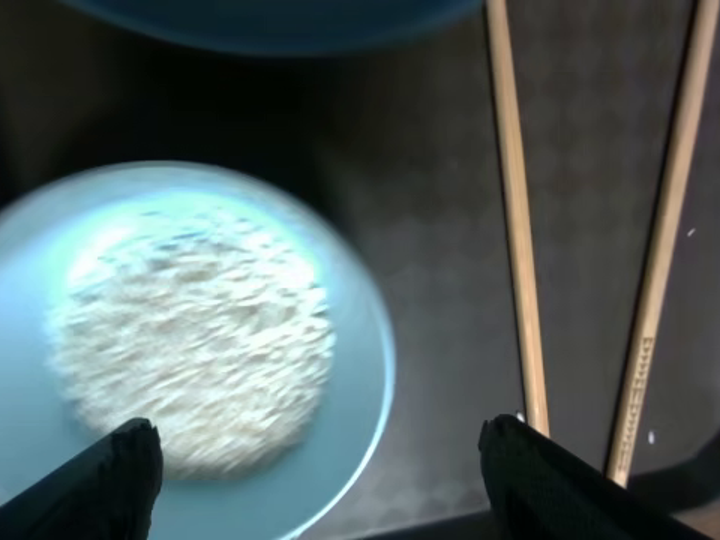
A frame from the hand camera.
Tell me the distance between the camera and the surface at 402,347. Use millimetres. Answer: 191
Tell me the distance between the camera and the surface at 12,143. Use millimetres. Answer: 144
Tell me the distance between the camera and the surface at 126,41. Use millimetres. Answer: 145
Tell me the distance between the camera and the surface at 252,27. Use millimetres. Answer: 125
